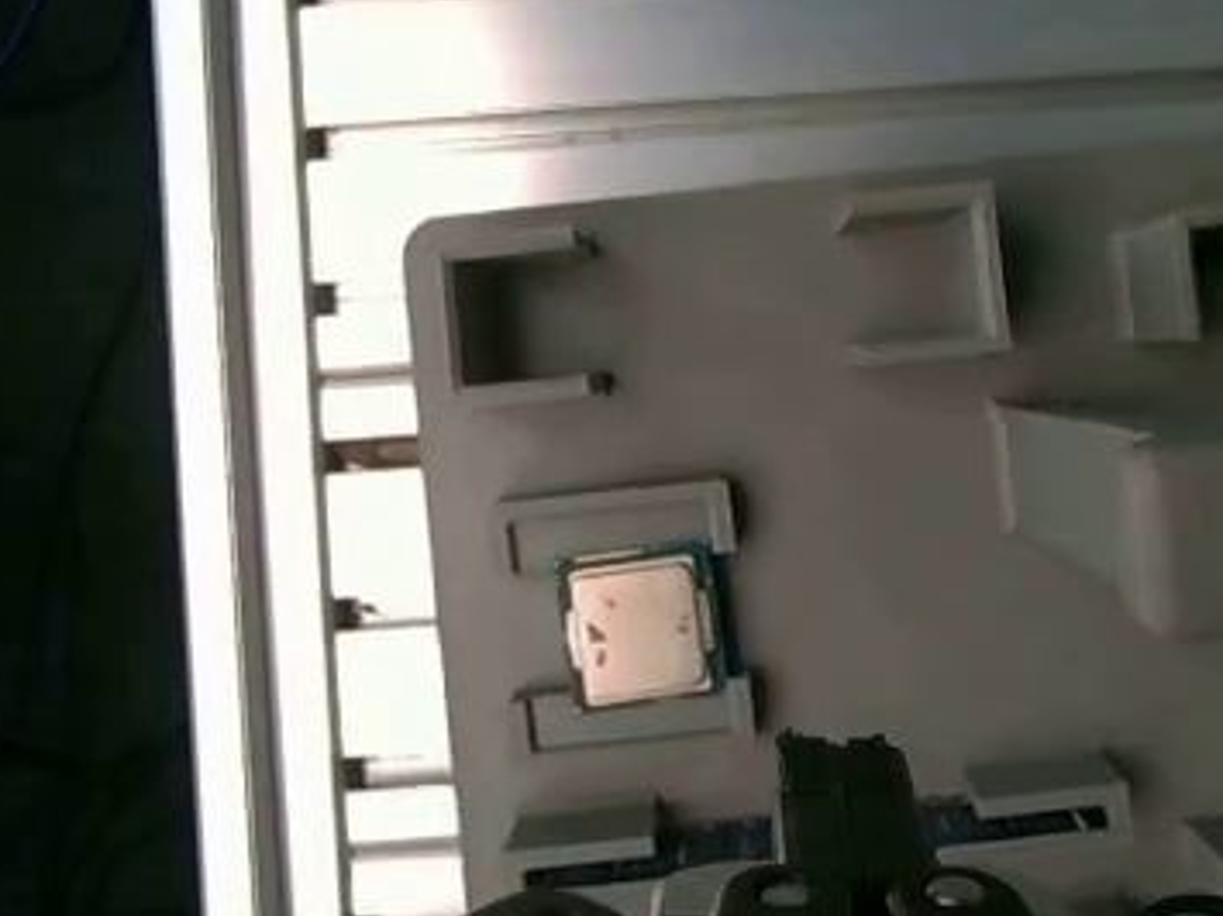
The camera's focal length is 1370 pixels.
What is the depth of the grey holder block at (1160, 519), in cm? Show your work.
True span ≈ 3.0 cm
Edge pixels: (1150, 629), (1170, 430)
Span in the image = √((1170 - 1150)² + (629 - 430)²) = 200 px
Depth = focal length × true span / span in the image = 1370 × 3.0 / 200 = 20.6 cm
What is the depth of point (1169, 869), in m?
0.34
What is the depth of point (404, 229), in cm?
34.7
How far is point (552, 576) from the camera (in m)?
0.33
